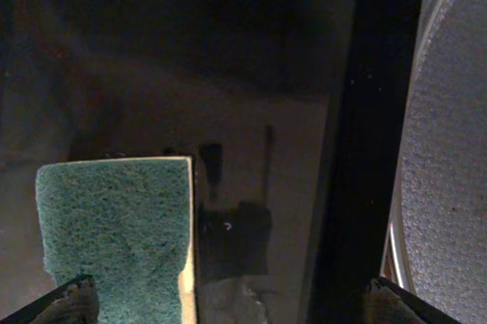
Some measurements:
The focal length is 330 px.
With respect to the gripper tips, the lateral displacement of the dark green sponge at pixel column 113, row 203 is 4.0 centimeters to the left.
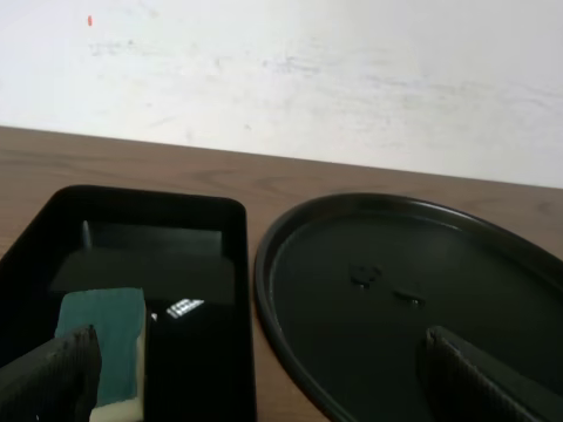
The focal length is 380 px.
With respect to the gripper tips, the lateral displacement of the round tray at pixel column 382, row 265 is 13.1 centimeters to the right.
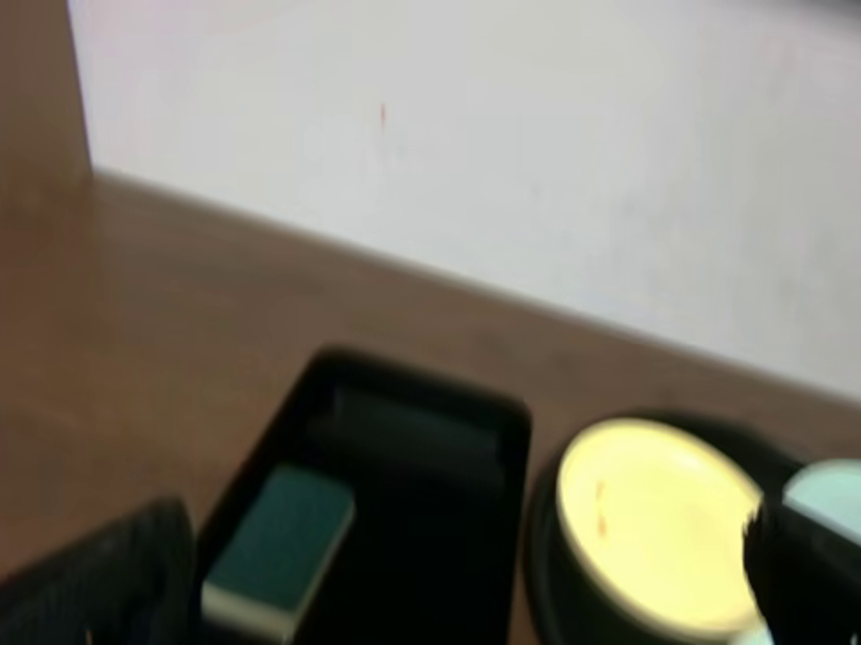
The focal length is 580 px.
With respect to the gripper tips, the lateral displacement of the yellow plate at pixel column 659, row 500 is 15.7 centimeters to the right.
